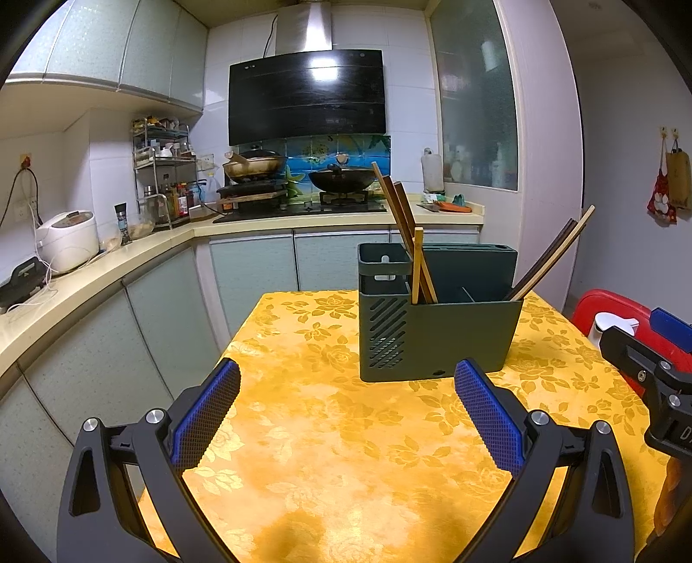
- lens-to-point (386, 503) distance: 0.18 m.
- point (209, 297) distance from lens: 1.08 m.
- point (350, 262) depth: 1.02 m.
